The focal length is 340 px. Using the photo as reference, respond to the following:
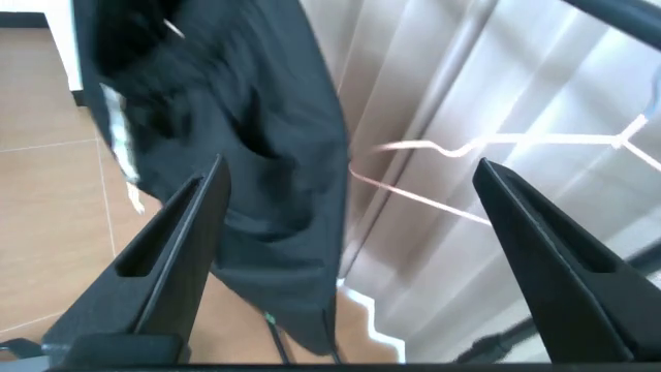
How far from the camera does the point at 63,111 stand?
5.092 feet

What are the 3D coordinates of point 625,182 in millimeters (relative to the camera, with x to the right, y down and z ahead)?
(459, -4, 504)

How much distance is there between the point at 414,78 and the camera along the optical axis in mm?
815

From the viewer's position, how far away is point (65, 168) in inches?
53.28

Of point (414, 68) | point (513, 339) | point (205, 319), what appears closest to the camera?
point (513, 339)

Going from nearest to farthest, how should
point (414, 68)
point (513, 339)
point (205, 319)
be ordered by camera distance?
point (513, 339)
point (414, 68)
point (205, 319)

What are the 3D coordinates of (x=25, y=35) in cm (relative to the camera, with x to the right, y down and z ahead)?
(-168.9, -83.5, 184.4)

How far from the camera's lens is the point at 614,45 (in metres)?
0.474

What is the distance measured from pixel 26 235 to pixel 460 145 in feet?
4.709

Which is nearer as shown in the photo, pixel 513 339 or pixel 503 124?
pixel 513 339

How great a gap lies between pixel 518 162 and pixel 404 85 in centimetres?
34.1

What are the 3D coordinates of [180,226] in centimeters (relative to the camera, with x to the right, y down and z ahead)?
(-5.1, 1.4, 11.5)

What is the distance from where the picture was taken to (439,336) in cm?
99.5

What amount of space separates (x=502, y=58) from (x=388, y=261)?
711 millimetres

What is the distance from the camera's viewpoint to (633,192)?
498 mm

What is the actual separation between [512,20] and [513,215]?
611 mm

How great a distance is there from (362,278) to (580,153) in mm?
881

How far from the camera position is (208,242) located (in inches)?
5.26

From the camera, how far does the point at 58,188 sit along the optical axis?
4.228 feet

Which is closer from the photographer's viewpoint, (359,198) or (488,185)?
(488,185)

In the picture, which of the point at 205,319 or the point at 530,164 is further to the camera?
the point at 205,319

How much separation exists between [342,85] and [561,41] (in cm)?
61.3

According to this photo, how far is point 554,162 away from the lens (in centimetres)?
59.1
